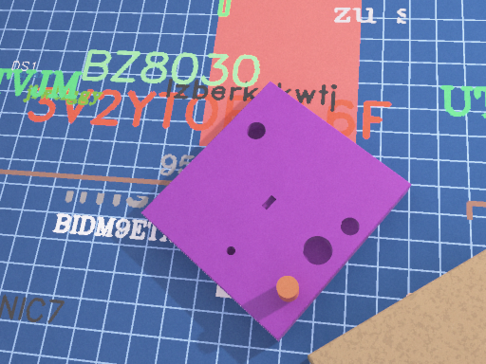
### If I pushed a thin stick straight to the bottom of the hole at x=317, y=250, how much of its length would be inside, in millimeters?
9

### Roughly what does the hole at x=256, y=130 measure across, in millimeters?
13

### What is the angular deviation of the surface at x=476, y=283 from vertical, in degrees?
90

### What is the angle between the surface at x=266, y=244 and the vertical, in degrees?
90

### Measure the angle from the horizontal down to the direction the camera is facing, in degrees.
68

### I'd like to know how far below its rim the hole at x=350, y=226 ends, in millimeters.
6

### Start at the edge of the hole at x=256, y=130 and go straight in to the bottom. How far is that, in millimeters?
10

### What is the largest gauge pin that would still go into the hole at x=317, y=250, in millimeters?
18

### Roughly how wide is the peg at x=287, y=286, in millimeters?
13

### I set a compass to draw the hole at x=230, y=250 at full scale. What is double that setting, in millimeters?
6

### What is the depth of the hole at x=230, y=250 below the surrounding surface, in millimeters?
6

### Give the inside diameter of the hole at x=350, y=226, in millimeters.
11

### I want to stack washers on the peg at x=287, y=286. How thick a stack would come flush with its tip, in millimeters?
15

